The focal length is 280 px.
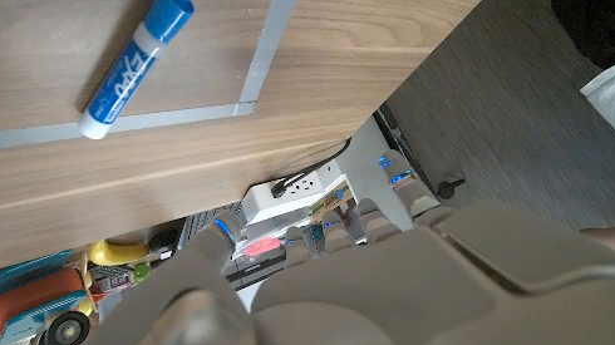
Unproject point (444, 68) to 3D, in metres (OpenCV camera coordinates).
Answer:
(0.700, -0.494, 1.526)

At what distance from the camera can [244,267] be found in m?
1.96

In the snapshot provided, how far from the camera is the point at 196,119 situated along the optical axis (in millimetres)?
249

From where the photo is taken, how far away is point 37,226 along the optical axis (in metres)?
0.28

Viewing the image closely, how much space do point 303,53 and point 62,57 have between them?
166 millimetres

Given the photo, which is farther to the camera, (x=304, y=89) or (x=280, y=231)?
(x=280, y=231)

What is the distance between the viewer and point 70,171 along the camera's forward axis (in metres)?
0.23

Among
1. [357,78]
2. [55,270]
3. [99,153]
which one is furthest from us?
[55,270]

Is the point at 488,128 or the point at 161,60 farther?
the point at 488,128

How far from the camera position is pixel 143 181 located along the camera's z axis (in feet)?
0.99

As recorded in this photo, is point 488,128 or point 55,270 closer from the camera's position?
point 55,270

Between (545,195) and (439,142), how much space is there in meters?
0.49

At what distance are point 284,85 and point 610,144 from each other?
4.761 feet

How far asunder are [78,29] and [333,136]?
0.34 m

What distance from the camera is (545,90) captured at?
49.67 inches

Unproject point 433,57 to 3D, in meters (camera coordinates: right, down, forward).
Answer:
(0.659, -0.562, 1.562)

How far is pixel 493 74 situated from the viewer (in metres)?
1.38

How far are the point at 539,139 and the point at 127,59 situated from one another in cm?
158.4

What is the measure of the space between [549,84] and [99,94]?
1580mm

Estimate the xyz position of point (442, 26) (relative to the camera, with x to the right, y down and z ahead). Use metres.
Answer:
(0.136, -0.137, 0.302)

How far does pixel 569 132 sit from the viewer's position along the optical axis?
1.23 m

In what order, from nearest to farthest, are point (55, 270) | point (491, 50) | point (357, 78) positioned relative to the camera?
point (357, 78) → point (55, 270) → point (491, 50)

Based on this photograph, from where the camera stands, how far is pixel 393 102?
179.4 centimetres
